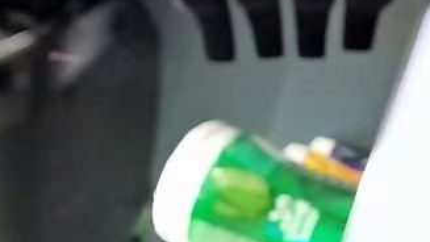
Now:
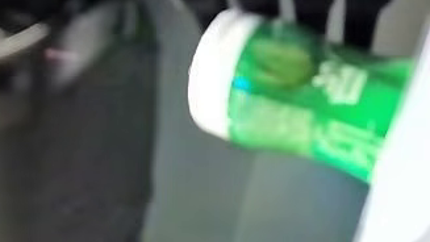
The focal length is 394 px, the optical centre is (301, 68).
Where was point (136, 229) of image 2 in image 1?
on the gripper
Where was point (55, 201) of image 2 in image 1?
on the gripper
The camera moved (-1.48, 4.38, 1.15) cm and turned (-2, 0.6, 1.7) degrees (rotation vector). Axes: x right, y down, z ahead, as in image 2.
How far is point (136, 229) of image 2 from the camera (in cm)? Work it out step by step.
Match in image 1: it moves with the camera, so can't triangulate
Estimated depth ≈ 10.7 cm
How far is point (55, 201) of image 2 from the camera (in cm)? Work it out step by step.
Match in image 1: it moves with the camera, so can't triangulate
Estimated depth ≈ 7.7 cm
